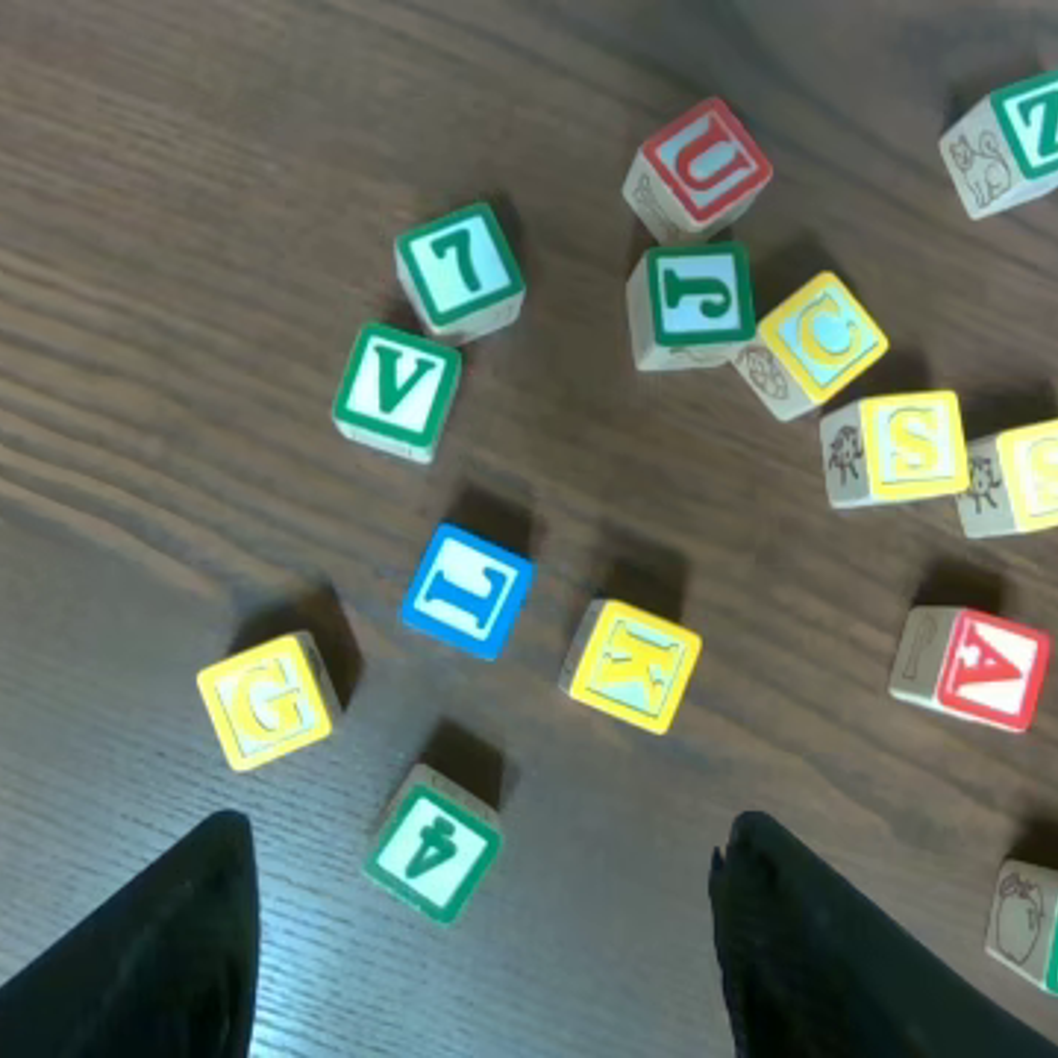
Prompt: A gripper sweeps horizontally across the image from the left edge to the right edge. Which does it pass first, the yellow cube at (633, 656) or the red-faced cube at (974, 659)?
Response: the yellow cube

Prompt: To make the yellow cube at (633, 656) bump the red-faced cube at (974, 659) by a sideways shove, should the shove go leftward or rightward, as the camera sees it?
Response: rightward

